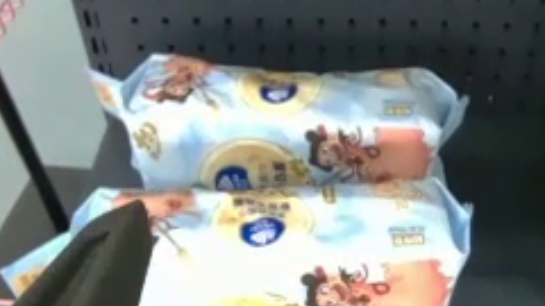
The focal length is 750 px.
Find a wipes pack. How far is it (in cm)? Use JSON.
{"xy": [237, 128], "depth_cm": 49.0}
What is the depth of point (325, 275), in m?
0.40
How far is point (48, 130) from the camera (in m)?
1.38
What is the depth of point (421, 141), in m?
0.49
